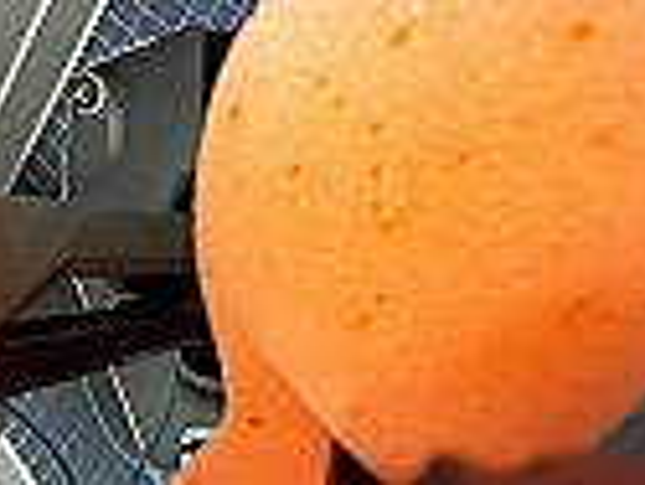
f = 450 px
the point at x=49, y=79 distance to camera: 97.9 centimetres
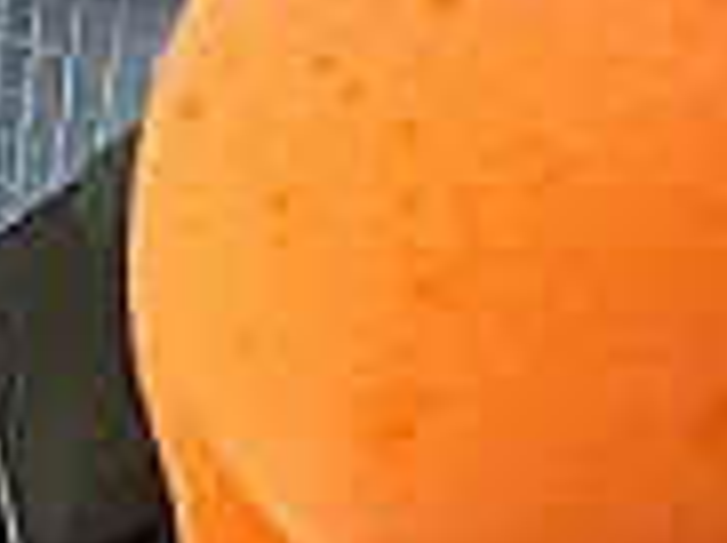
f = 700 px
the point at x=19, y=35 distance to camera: 71.6 centimetres
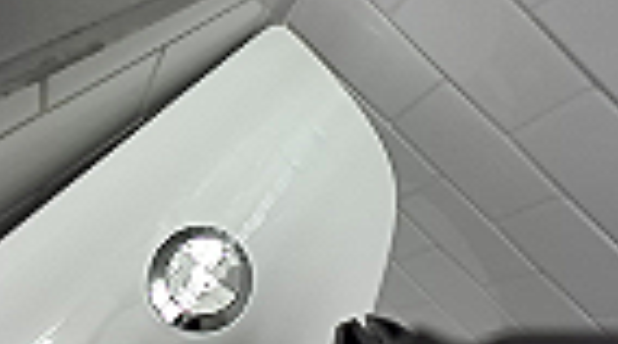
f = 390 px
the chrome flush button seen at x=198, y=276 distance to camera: 21.7 centimetres
